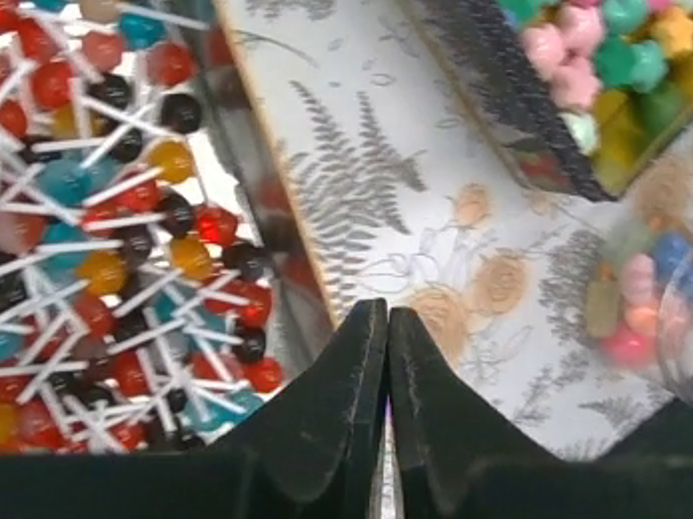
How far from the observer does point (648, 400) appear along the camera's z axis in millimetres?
403

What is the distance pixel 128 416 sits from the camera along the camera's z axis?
0.266 metres

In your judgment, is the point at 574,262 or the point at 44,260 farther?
the point at 574,262

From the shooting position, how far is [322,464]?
0.250 feet

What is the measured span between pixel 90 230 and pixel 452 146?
149mm

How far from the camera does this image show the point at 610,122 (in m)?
0.348

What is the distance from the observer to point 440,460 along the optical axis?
76 millimetres

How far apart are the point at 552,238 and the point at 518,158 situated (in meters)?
0.051

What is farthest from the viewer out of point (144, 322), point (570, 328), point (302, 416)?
point (570, 328)

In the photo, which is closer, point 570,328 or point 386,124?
point 386,124

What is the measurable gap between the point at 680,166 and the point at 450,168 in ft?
0.457

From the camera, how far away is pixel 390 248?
1.045ft

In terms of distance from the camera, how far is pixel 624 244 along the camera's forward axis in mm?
375

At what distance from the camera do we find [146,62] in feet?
0.831

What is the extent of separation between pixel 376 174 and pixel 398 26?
2.30 inches

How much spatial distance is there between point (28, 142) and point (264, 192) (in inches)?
2.89

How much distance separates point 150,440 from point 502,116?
0.582 feet

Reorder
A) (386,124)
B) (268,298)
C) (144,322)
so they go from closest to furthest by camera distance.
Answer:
(144,322)
(268,298)
(386,124)

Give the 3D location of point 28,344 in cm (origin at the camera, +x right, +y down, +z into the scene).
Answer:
(-9.7, 2.6, 24.6)

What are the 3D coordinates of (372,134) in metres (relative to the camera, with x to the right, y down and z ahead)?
(0.010, -0.049, 0.306)

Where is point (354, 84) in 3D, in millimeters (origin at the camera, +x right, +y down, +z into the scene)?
(3, -67, 299)

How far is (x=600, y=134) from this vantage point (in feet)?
1.135

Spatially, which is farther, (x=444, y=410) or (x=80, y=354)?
(x=80, y=354)
